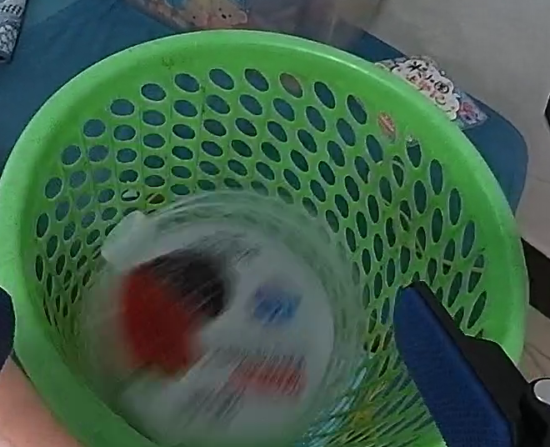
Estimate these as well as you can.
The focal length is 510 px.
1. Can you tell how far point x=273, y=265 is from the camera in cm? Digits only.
39.8
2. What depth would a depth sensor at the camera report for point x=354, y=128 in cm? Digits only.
34.2
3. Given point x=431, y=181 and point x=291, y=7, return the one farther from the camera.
point x=291, y=7
